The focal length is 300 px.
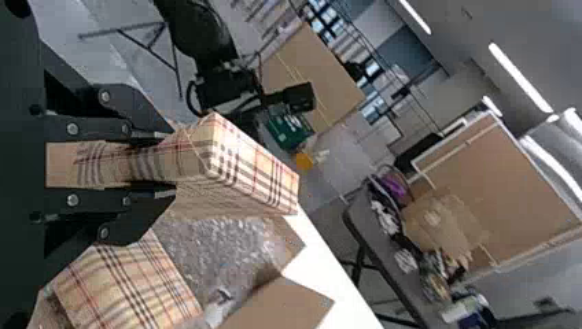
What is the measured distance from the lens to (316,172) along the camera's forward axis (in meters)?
3.31

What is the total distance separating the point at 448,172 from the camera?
121.35 inches

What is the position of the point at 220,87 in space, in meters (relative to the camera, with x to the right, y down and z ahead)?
(-0.122, -0.124, 0.482)

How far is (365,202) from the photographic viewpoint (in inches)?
58.53

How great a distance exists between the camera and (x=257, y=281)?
0.38m

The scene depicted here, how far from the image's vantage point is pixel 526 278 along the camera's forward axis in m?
4.36

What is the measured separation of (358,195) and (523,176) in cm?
237.1

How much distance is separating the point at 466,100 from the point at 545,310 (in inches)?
142.76

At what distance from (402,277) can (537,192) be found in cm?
249.7

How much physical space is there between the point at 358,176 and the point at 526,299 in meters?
3.34

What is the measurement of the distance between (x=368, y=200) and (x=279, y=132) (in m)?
1.59

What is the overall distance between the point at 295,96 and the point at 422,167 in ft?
9.81

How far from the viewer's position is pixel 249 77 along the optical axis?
485 millimetres

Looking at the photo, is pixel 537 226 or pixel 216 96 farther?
pixel 537 226

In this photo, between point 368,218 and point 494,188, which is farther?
point 494,188

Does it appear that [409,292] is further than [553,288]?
No

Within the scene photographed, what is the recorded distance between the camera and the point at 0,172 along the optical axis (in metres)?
0.08

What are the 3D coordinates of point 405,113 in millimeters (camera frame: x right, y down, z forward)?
(2199, -1004, 5955)

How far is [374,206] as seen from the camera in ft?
4.95

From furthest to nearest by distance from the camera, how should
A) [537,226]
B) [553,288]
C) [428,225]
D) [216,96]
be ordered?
[553,288]
[537,226]
[428,225]
[216,96]

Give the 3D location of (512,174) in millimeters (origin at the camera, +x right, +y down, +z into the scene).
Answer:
(2128, 115, 2899)

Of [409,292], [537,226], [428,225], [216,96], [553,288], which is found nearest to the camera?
[216,96]

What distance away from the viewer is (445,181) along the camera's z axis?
10.183 feet
